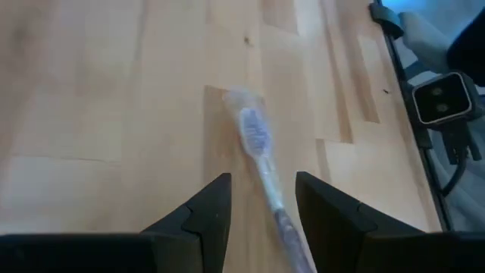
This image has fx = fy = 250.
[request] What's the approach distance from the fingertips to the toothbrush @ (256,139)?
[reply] The gripper's remaining advance to be level with the toothbrush @ (256,139) is 0.050 m.
